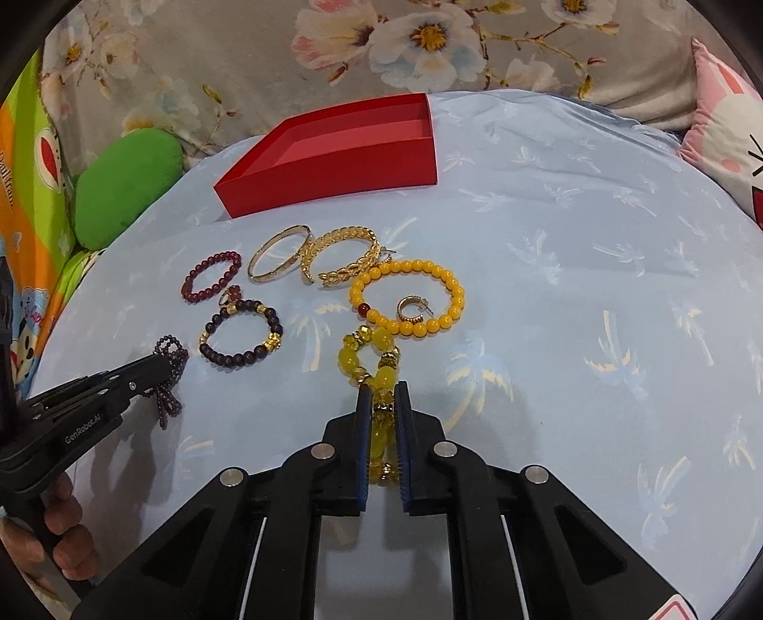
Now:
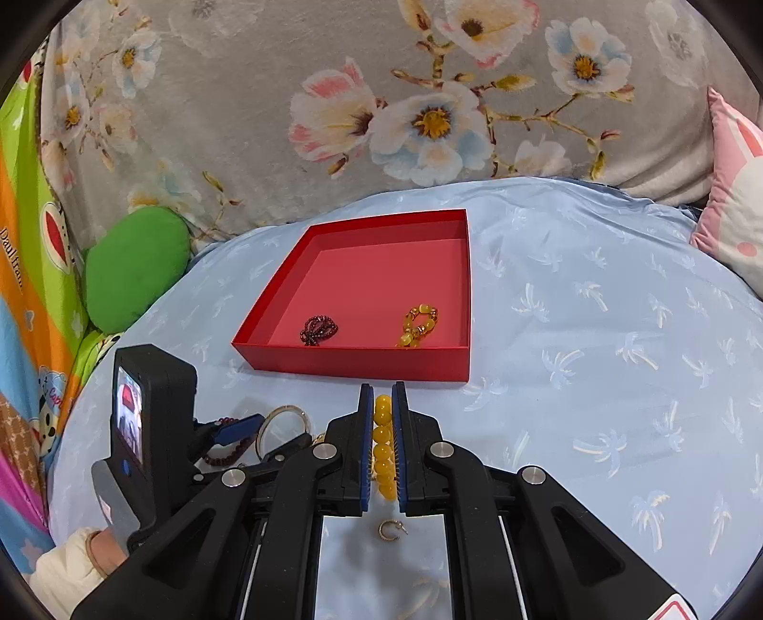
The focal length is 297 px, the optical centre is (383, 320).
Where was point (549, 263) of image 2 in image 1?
[541, 140]
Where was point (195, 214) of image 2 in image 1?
[190, 130]
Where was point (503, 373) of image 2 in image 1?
[509, 192]
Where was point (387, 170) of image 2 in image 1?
[385, 78]
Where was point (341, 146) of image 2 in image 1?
[342, 55]
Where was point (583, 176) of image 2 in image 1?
[571, 95]
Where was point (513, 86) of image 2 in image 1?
[505, 11]
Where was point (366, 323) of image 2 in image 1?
hidden
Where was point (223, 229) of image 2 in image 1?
[217, 143]
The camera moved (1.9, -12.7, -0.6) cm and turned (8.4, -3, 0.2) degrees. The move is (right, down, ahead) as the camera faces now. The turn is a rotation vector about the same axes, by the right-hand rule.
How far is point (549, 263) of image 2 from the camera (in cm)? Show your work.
Match in image 1: (541, 140)
Lens distortion: too large to triangulate
Depth by eye ≈ 33.3 cm
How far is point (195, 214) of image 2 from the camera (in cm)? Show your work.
Match in image 1: (190, 130)
Lens distortion: too large to triangulate
Depth by eye ≈ 60.3 cm
